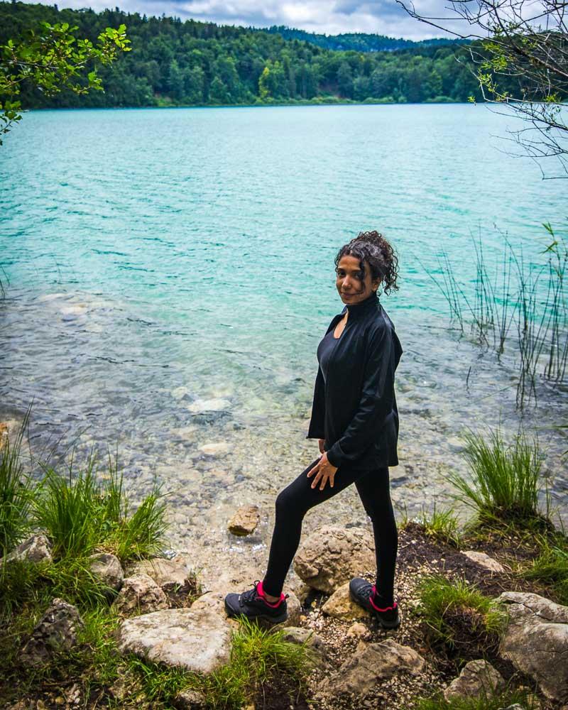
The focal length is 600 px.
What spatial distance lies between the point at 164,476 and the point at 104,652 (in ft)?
10.4

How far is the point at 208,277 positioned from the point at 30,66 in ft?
36.9

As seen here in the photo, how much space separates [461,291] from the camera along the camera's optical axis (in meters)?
13.1

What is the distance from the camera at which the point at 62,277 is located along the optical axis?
14.5 metres

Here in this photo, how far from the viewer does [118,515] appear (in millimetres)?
4480

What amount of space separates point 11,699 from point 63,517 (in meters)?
1.30

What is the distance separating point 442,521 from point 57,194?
1023 inches

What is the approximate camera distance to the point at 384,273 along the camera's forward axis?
3.18 m

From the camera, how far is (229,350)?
10.0 m

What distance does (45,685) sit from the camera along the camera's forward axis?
2.76m

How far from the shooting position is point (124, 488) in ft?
19.4

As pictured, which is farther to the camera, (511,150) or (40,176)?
(511,150)

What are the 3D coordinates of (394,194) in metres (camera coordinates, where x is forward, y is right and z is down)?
(25.45, 4.72, -6.84)

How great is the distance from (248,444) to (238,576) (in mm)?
2276

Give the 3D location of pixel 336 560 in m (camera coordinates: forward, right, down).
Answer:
(4.11, 0.36, 1.42)

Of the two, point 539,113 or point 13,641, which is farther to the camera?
point 539,113

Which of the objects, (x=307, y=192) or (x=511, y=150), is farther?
(x=511, y=150)

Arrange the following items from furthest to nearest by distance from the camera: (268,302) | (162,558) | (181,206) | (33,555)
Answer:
(181,206) > (268,302) > (162,558) > (33,555)

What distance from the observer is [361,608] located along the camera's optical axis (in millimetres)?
3668

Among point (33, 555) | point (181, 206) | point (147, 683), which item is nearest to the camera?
point (147, 683)

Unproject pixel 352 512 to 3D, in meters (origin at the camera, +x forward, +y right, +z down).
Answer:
(5.56, 0.64, 1.47)

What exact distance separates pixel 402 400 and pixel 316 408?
4633mm

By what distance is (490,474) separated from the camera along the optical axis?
4.79 meters
